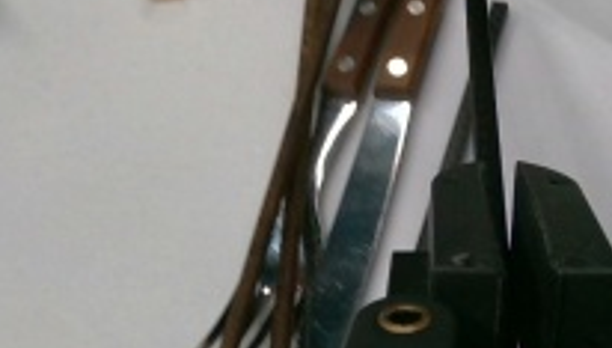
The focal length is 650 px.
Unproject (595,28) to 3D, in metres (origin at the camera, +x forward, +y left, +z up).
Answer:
(0.204, -0.098, 0.050)

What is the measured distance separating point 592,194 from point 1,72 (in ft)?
0.768

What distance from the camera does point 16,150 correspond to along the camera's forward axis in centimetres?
25.6

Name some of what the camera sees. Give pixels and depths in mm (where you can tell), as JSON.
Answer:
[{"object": "black chopstick", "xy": [476, 46]}, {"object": "brown chopsticks", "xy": [310, 46], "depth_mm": 225}, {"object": "knife", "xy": [378, 135], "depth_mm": 204}]

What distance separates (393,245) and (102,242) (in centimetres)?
9.3

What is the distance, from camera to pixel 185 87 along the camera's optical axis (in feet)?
0.809

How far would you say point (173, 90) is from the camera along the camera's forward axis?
24.8cm

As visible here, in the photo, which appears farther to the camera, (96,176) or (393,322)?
(96,176)

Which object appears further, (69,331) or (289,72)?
(289,72)

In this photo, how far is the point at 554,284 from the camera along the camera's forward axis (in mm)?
70

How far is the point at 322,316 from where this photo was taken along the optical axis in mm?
177

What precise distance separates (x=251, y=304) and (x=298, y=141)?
5.0cm

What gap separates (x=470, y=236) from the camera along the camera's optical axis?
79mm

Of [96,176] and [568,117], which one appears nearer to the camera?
[568,117]

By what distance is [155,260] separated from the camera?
20.7 centimetres

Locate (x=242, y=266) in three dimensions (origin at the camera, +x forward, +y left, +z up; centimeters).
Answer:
(19.5, 1.7, -2.7)

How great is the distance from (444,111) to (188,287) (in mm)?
94

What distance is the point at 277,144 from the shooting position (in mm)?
218
